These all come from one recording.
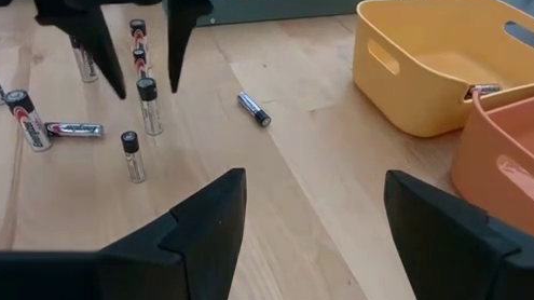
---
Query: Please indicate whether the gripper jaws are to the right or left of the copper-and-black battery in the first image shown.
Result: right
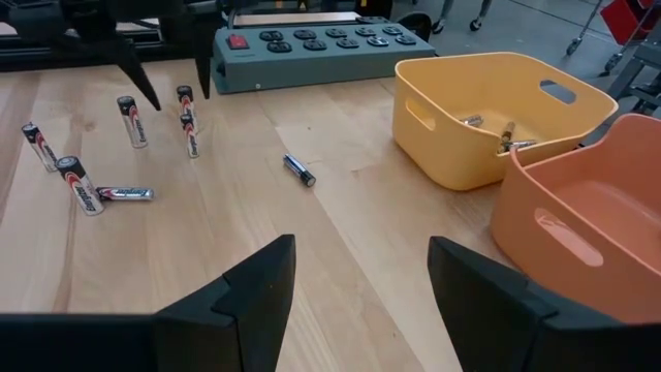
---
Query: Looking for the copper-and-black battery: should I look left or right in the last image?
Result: left
